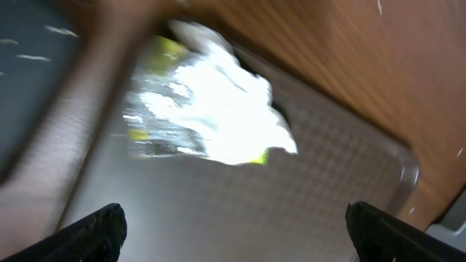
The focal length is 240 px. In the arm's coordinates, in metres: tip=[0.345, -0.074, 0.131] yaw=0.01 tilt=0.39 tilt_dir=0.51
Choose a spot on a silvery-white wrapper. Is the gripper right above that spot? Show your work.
Silvery-white wrapper: pixel (199, 108)
Spot straight below the gripper: (188, 138)
Offset right in the image ~ 0.009 m
Offset up in the image ~ 0.025 m
Image right, in the arm's axes = (cos(yaw), sin(yaw)) = (cos(0.01), sin(0.01)) = (1.000, 0.010)
Image up, in the arm's axes = (-sin(yaw), cos(yaw)) = (-0.010, 1.000)
Move = offset right * image right + offset up * image up = 0.009 * (1.000, 0.010) + 0.025 * (-0.010, 1.000) = (0.009, 0.025) m
Target = tip + move = (0.345, -0.074) + (0.009, 0.025) = (0.354, -0.049) m
Distance to move = sqrt(0.009**2 + 0.025**2) = 0.027 m
Lined up (within 0.02 m)? 0.027 >= 0.02, so no
